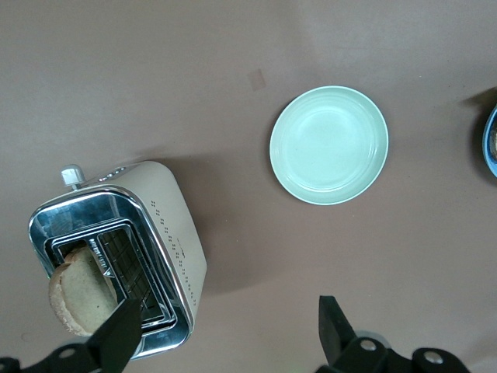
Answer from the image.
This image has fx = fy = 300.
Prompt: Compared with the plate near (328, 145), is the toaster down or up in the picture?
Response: down

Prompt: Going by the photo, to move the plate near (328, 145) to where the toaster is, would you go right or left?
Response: left

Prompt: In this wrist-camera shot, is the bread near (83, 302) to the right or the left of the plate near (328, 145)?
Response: left

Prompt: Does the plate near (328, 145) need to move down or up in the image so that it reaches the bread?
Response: down

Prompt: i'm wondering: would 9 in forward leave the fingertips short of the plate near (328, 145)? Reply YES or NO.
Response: YES

